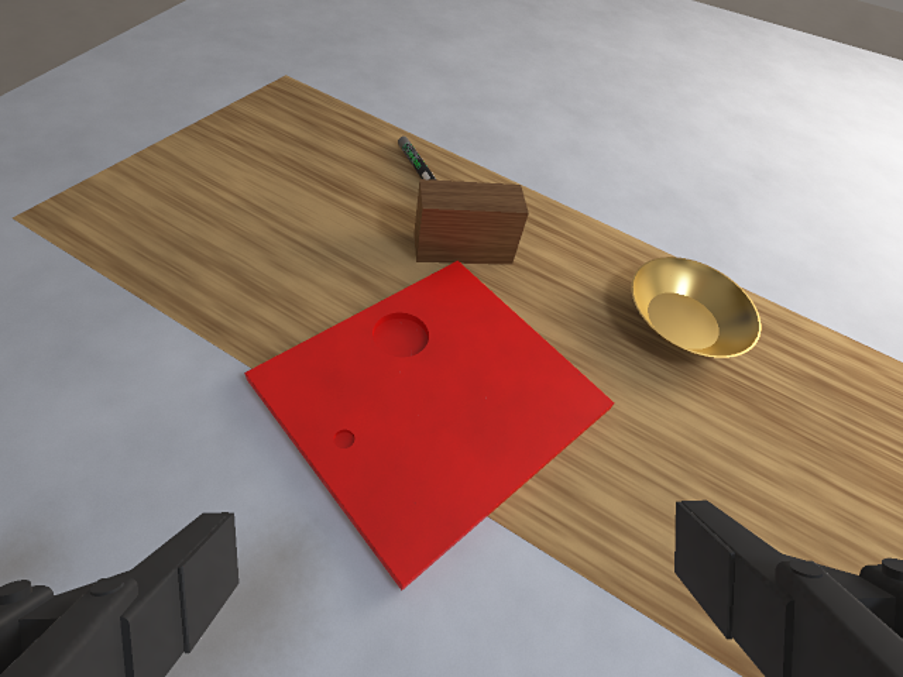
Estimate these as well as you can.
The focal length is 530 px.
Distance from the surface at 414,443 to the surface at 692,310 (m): 0.24
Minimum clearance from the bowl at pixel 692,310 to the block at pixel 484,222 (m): 0.09
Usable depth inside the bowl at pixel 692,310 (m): 0.02
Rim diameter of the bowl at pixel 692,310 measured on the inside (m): 0.09
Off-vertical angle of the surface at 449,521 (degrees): 90
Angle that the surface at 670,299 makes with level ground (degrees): 1
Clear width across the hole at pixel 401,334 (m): 0.04
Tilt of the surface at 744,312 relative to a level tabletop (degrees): 47
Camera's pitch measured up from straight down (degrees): 38
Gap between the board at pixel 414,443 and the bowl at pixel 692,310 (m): 0.06
